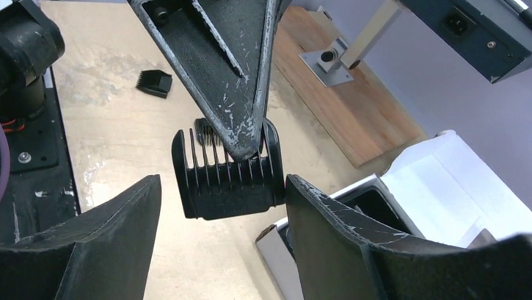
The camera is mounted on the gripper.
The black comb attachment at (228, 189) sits 7mm from the gripper's fingertips.
